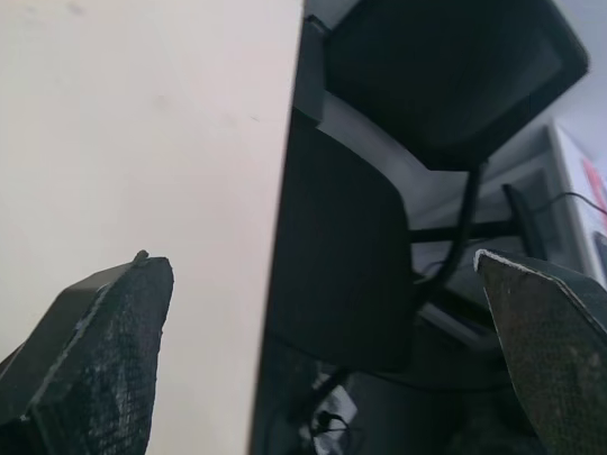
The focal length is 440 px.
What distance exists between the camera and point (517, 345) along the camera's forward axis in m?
0.087

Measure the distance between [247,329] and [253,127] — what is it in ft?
0.386

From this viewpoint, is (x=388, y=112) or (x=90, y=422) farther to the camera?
(x=388, y=112)

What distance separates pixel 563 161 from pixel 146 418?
973mm

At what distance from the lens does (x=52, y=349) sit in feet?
0.201

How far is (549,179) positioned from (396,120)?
342 millimetres

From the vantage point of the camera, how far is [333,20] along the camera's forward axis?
844mm

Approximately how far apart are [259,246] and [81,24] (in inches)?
5.37

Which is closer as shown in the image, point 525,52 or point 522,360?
point 522,360

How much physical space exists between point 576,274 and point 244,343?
13.8 cm

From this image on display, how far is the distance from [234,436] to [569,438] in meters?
0.119

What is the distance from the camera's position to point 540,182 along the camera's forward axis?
93.4 centimetres

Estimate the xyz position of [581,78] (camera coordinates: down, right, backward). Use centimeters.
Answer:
(-27.3, 50.8, -80.0)

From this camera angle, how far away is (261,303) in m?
0.203

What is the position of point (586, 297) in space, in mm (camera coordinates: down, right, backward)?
(11, 45, -71)

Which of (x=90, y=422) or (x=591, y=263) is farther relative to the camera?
(x=591, y=263)

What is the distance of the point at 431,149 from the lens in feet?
3.029

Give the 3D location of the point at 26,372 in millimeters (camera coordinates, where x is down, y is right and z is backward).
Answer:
(19, -37, -58)

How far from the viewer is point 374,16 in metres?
0.774

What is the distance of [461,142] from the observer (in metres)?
0.902

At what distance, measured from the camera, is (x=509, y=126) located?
2.842 ft

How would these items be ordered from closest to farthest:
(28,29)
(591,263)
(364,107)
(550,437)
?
1. (550,437)
2. (28,29)
3. (591,263)
4. (364,107)

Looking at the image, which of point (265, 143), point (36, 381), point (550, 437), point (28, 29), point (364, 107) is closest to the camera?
point (36, 381)
